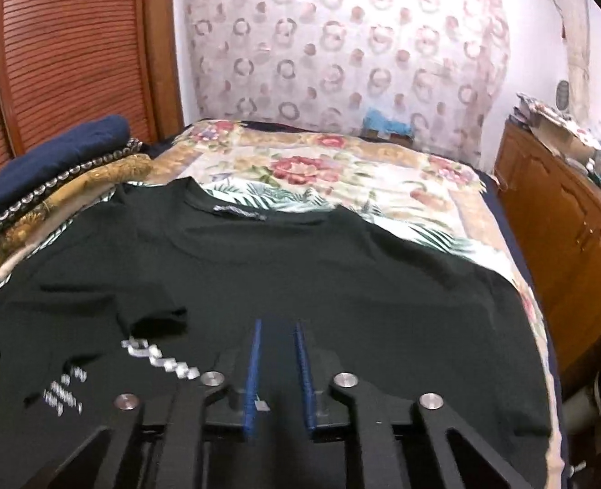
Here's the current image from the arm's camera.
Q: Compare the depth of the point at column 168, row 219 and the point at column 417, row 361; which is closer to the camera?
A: I'd say the point at column 417, row 361.
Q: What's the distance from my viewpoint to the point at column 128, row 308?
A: About 16.5 centimetres from the camera.
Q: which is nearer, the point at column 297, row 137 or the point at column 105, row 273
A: The point at column 105, row 273 is closest.
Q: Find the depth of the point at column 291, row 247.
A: Maybe 24.6 centimetres.
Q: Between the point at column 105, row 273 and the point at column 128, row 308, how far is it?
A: 6.7 centimetres or so.
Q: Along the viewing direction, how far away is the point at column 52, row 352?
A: Around 13.9 centimetres.
